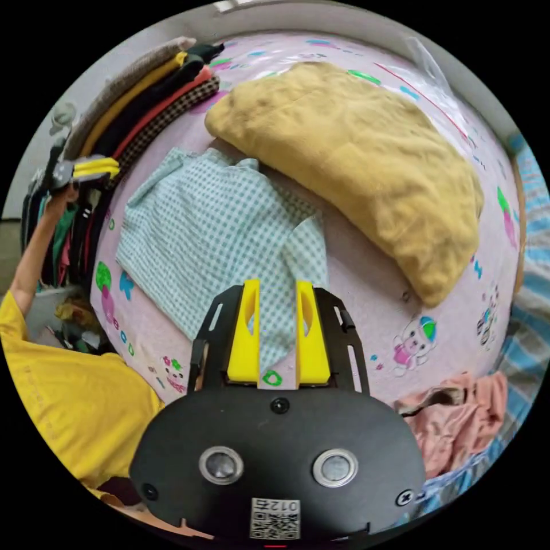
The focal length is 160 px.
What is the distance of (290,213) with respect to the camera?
31.7 centimetres

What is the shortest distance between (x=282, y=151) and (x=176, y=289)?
1.315 feet

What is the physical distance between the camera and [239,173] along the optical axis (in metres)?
0.280

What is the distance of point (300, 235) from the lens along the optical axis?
0.290m

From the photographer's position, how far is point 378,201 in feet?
0.654

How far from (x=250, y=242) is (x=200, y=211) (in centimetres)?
15.9

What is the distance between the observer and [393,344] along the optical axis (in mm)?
295

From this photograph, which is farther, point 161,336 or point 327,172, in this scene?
point 161,336

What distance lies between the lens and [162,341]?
0.409 m

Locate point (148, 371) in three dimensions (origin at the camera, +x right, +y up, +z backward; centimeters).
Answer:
(-47.9, -34.2, -43.4)

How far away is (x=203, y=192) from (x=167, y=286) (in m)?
0.264

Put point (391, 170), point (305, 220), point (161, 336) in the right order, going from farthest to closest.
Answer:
point (161, 336)
point (305, 220)
point (391, 170)

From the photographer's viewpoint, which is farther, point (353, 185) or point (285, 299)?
point (285, 299)

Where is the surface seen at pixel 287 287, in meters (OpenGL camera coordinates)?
(0.025, -0.013, -0.316)

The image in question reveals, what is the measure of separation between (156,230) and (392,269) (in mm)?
607

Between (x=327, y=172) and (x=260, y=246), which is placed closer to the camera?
(x=327, y=172)

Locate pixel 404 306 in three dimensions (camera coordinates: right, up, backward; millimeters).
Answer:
(290, -57, -286)

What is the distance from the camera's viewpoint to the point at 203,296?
0.365 metres

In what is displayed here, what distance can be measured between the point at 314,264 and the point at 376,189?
0.551 feet

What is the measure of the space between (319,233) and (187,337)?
42.2cm

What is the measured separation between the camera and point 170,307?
0.387 meters

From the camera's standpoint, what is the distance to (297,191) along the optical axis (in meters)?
0.313

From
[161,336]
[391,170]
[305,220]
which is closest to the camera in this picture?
[391,170]
